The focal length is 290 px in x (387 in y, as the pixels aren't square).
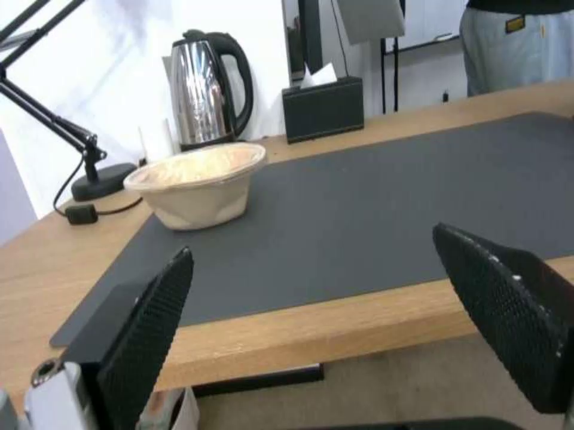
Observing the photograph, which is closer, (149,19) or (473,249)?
(473,249)

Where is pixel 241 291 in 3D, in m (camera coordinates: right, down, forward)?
(-0.045, 0.051, 0.284)

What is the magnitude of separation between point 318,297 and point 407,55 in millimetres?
2929

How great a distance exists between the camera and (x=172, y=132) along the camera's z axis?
820 millimetres

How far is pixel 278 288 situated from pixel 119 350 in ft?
0.687

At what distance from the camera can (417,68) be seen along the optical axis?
8.955 feet

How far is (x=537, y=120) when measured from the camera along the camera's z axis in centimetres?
55.1

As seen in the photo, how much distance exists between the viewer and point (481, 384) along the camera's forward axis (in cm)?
108.9

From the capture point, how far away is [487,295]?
9.1cm

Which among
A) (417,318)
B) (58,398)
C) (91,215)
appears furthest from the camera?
(91,215)

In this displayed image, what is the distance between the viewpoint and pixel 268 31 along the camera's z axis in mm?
765

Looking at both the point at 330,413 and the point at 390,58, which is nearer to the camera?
the point at 330,413

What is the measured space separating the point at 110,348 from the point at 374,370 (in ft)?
4.199

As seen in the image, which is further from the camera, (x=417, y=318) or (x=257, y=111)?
(x=257, y=111)

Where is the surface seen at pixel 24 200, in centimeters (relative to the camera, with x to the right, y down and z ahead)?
(-76.1, -4.4, 83.5)

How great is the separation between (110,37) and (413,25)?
247.0cm

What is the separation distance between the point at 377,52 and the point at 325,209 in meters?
2.634

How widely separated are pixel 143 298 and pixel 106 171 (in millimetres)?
744

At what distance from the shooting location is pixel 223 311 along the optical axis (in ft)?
0.866

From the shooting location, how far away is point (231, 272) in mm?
315

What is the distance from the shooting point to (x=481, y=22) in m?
1.000

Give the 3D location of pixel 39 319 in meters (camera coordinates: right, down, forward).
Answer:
(-0.264, 0.078, 0.307)

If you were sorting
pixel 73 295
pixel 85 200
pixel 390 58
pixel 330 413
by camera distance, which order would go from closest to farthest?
1. pixel 73 295
2. pixel 85 200
3. pixel 330 413
4. pixel 390 58
